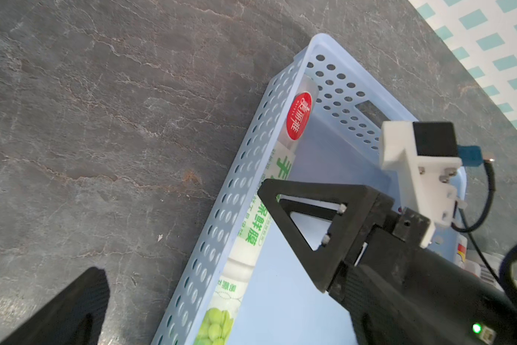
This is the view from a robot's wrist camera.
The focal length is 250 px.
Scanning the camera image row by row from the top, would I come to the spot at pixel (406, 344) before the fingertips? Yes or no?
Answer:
No.
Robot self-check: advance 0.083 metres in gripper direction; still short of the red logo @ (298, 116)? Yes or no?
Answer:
Yes.
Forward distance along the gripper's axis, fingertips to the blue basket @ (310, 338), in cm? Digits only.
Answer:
9.2
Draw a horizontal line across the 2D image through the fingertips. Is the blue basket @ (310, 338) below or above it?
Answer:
Below.
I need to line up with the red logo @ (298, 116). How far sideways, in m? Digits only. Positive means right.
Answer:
+0.075
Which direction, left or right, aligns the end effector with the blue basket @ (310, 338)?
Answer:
right
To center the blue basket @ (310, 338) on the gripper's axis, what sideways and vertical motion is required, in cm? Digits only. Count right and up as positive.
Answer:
[+9.7, -21.8]
